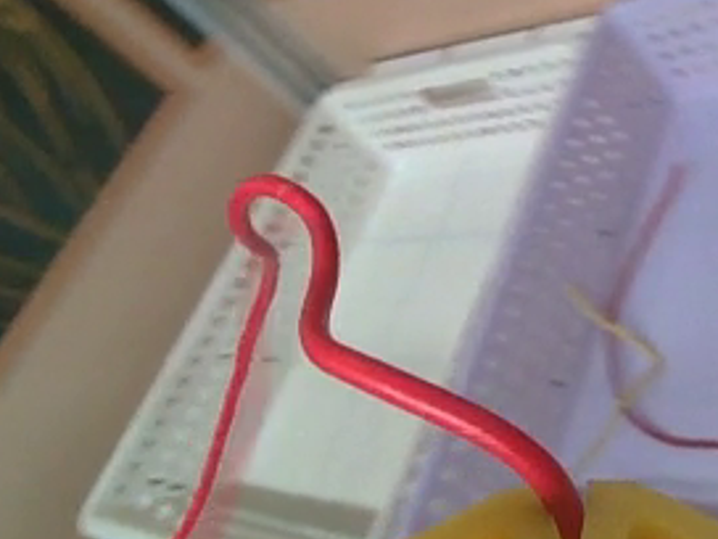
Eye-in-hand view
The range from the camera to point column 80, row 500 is 869 millimeters.
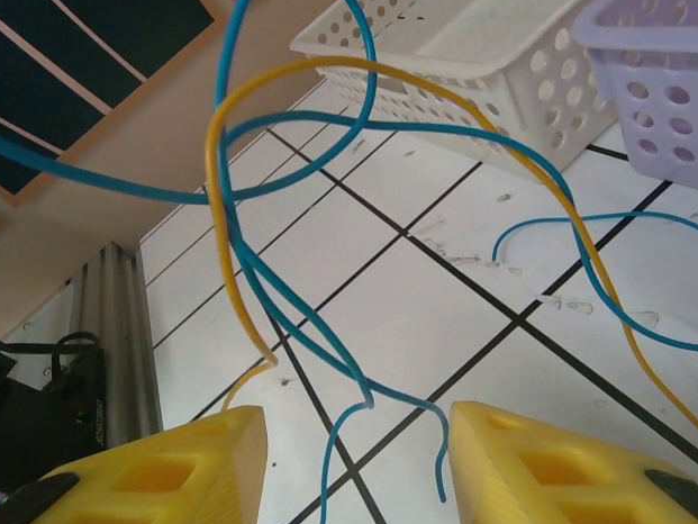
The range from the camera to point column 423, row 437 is 189 millimeters.
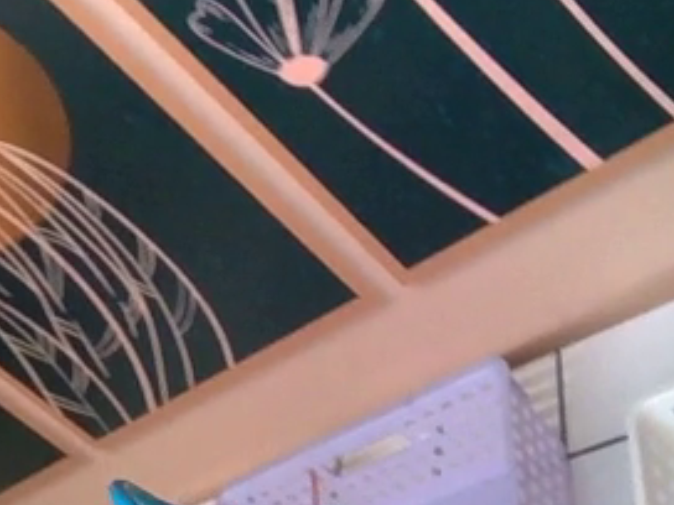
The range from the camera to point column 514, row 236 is 683 millimeters.
